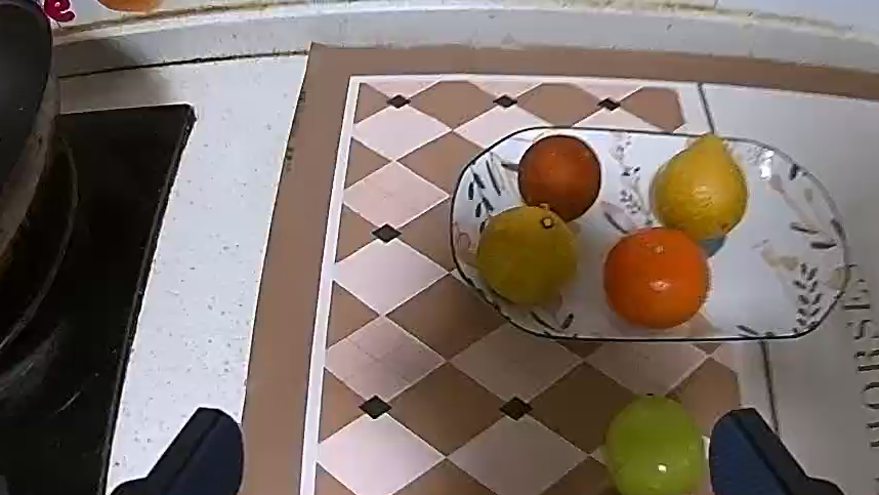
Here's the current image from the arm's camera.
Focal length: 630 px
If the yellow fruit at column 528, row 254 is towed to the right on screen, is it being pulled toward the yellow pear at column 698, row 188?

Yes.

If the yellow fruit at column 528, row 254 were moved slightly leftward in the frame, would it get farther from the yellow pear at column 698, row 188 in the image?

Yes.

